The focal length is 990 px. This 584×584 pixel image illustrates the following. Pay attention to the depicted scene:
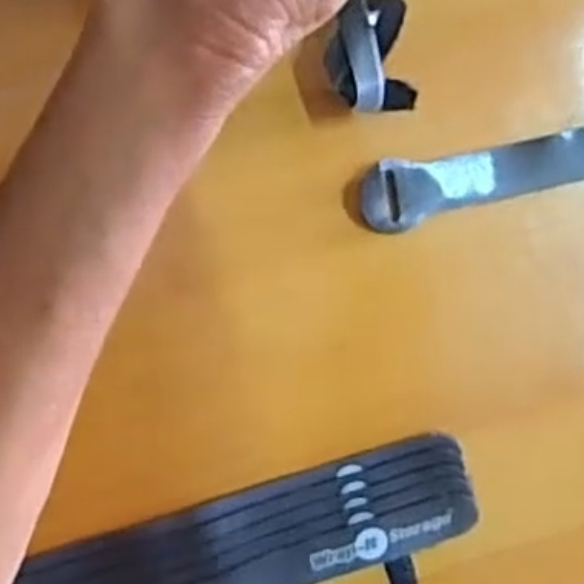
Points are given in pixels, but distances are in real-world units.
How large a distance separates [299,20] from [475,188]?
137 millimetres

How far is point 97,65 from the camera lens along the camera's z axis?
267 millimetres

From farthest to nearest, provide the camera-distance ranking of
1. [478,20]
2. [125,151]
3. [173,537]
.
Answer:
[478,20], [173,537], [125,151]

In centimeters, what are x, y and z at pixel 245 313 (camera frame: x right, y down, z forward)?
(-1.8, 0.9, 38.6)

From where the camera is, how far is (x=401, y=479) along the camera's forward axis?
1.258ft

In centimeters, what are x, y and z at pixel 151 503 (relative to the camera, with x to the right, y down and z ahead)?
(-5.5, 8.3, 38.1)

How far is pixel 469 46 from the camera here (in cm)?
39.8

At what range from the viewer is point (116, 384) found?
0.375 meters

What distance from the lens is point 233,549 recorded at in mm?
365

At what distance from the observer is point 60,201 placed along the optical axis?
267 millimetres

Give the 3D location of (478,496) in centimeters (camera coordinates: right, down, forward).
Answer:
(7.2, 8.1, 39.9)

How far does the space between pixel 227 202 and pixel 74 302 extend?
123 millimetres

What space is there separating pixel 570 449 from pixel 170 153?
21.9 cm

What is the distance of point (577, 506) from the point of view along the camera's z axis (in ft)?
1.323

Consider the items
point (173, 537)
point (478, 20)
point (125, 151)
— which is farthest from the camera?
point (478, 20)

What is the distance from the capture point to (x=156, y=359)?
37.9cm

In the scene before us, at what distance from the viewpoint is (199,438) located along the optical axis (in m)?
0.387

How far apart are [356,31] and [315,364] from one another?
124 millimetres

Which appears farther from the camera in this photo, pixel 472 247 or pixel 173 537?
pixel 472 247

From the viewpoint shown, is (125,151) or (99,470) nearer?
(125,151)

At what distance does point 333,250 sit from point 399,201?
30 millimetres

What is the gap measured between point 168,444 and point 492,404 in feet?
0.418
